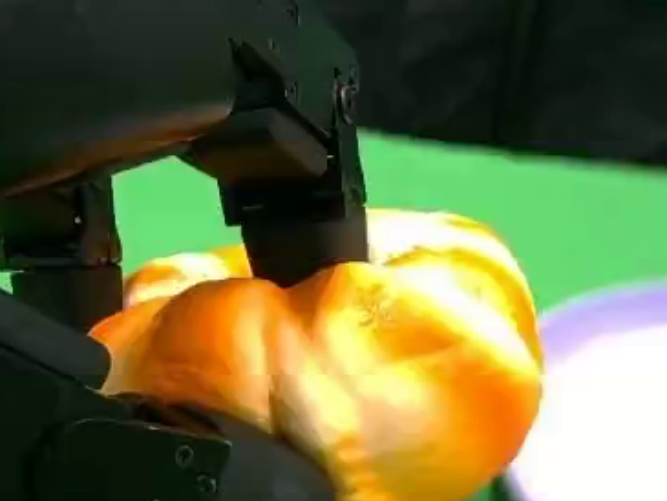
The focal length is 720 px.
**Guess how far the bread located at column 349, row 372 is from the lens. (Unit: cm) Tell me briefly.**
The bread located at column 349, row 372 appears at a camera distance of 12.5 centimeters.

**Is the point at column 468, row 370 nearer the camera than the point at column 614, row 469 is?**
yes

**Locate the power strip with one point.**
I don't see a power strip.

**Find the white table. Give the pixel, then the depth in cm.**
I'd need a view that shows the white table, and this one doesn't.

